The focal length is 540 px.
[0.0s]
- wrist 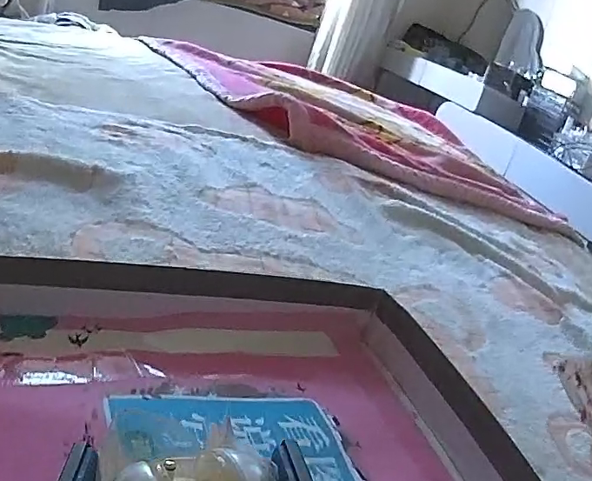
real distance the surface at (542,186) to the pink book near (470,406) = 1880 millimeters
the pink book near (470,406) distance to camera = 297 millimeters
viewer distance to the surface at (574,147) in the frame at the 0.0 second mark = 2108 millimeters
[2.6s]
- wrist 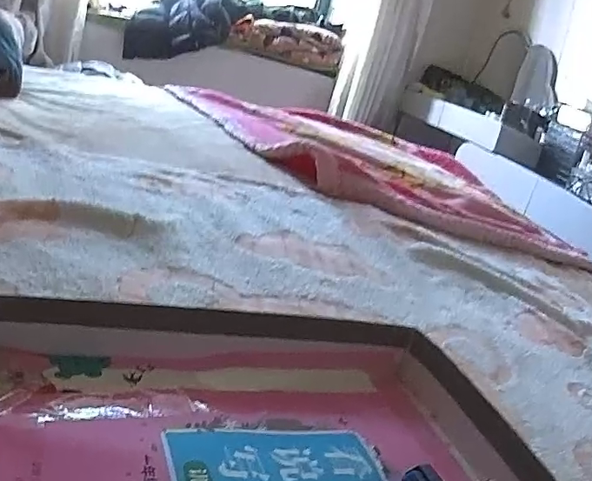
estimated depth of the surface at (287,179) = 836 millimeters
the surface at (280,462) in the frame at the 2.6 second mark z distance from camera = 261 millimeters
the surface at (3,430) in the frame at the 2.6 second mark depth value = 217 millimeters
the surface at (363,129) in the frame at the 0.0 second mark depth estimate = 1102 millimeters
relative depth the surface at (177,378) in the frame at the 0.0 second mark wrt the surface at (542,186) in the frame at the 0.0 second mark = -1662 millimeters
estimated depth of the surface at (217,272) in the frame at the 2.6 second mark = 472 millimeters
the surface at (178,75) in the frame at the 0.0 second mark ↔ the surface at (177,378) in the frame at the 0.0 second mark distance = 943 millimeters
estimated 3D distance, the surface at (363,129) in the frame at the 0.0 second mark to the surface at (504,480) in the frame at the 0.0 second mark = 916 millimeters
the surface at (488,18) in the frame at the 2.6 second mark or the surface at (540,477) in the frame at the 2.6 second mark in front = the surface at (540,477) in the frame at the 2.6 second mark
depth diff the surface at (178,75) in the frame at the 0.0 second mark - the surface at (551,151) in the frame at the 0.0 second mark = -1105 millimeters
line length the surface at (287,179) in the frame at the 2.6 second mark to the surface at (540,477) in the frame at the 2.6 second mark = 631 millimeters
